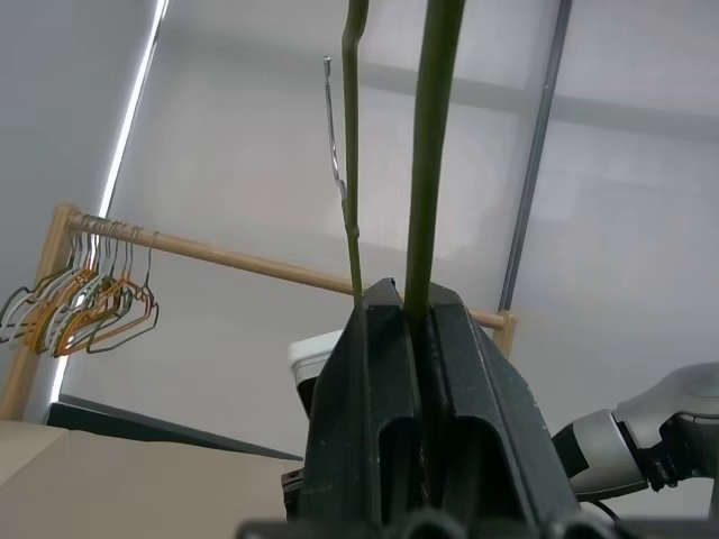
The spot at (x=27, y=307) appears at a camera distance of sixty-one centimetres.
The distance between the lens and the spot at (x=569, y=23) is one hundred seven centimetres.
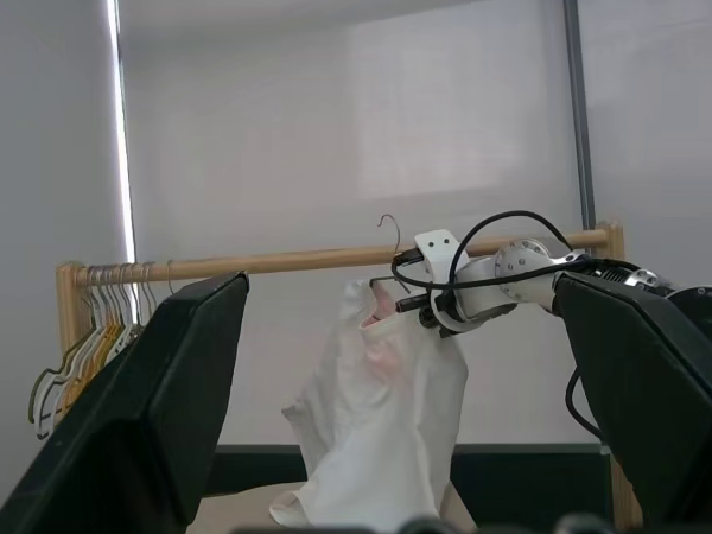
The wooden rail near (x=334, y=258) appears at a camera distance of sixty-eight centimetres.
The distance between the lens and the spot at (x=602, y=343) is nine centimetres.
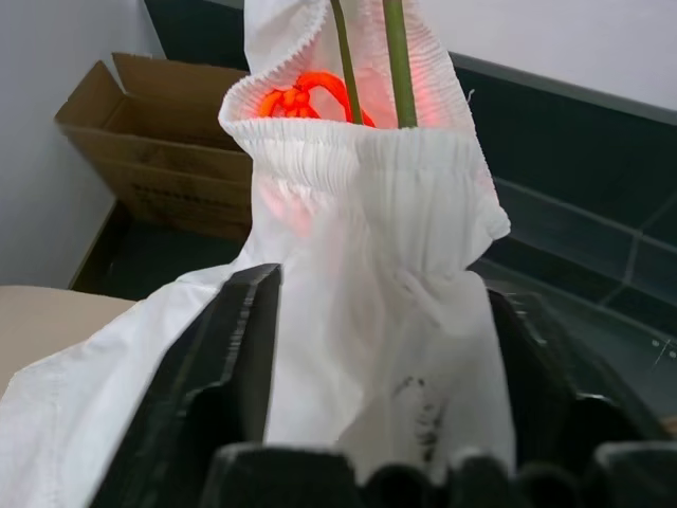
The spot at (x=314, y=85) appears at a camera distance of sixteen centimetres.
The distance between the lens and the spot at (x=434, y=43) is fifteen centimetres.
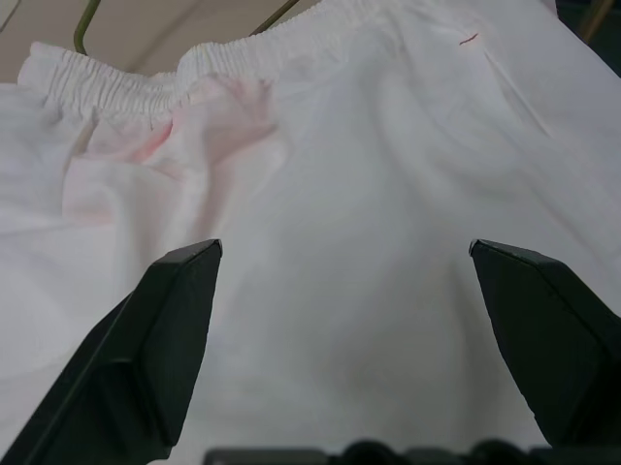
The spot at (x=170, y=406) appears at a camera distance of seven centimetres.
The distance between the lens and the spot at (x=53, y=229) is sixteen centimetres.
